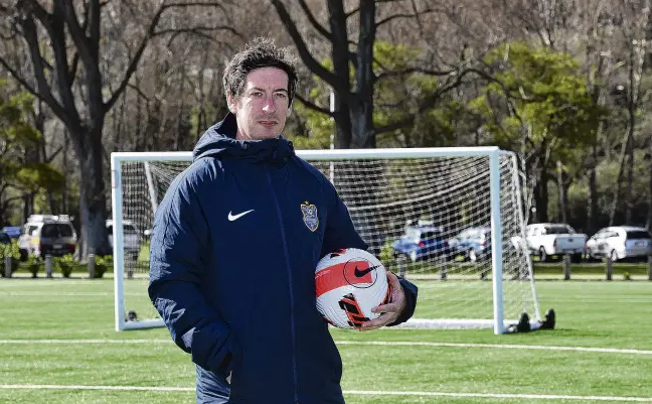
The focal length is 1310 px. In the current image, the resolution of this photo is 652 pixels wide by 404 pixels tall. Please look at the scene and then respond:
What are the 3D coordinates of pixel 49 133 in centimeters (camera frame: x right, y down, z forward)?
(-1650, -409, 7821)

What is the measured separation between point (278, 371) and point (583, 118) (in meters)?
47.5

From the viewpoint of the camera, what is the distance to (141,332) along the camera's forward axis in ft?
61.3

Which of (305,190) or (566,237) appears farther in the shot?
(566,237)

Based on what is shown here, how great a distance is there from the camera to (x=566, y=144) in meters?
51.8

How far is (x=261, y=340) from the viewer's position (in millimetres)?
4620

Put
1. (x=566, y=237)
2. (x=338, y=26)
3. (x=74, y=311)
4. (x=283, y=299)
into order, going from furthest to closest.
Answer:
1. (x=566, y=237)
2. (x=338, y=26)
3. (x=74, y=311)
4. (x=283, y=299)

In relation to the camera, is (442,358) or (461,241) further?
(461,241)

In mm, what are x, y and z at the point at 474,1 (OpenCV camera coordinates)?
(4902, -6614, 43073)

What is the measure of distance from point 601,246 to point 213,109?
21101 mm

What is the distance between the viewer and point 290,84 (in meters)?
4.97

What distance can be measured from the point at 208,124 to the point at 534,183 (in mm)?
18912

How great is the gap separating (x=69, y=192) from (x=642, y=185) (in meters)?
34.1

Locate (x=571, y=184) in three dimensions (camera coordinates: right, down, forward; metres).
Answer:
(13.16, -0.92, 69.97)

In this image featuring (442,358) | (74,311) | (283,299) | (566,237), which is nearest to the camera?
(283,299)

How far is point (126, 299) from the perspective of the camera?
23169mm

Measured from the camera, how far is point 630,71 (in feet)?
190

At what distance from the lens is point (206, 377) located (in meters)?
4.72

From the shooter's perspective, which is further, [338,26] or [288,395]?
[338,26]

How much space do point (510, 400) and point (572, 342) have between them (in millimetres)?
5684

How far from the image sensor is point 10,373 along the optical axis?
543 inches

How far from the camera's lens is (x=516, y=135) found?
5341 cm

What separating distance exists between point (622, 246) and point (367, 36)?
55.7 ft
